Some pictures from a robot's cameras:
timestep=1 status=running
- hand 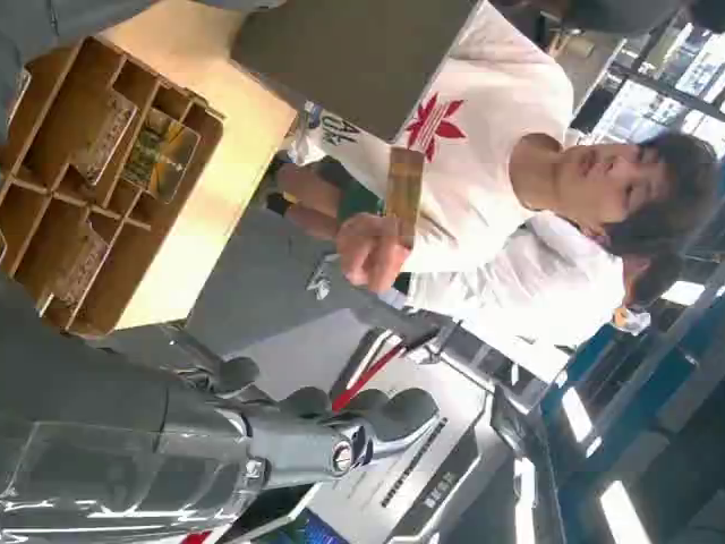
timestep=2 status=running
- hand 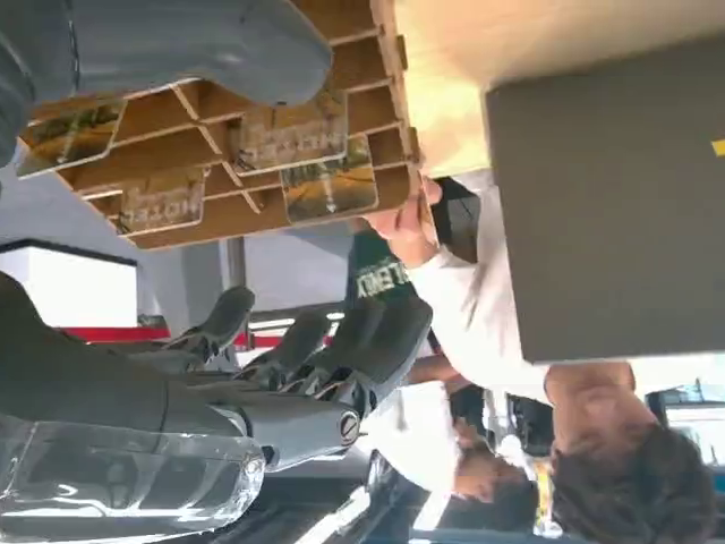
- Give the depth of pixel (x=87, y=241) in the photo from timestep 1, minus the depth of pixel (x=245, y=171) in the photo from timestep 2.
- 90 mm
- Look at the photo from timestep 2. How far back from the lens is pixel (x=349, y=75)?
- About 229 mm
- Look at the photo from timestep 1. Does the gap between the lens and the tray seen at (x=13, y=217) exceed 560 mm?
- Nope
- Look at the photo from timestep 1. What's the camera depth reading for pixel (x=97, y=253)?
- About 310 mm
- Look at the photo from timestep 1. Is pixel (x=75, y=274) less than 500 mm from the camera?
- Yep
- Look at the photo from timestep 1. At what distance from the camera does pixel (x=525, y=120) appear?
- About 891 mm
